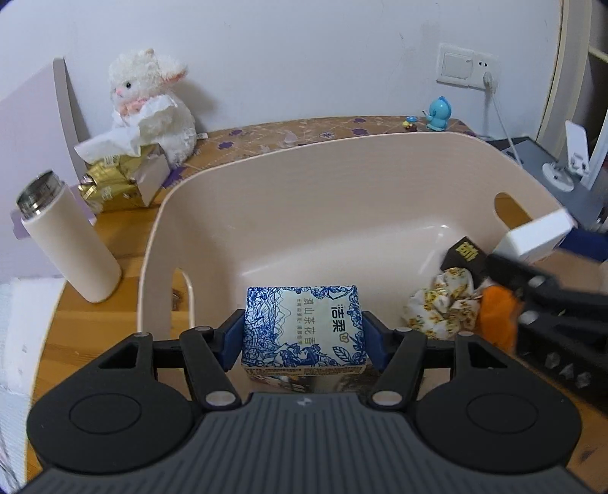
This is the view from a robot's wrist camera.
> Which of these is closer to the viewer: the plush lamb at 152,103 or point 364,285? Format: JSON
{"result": "point 364,285"}
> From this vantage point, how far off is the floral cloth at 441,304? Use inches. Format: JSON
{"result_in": 8.6}
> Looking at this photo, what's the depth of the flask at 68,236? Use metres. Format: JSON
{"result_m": 0.203}
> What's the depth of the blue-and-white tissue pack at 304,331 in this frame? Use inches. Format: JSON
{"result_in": 5.3}
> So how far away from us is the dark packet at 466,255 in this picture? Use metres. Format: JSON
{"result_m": 0.239}
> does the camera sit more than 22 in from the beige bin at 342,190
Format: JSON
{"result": false}
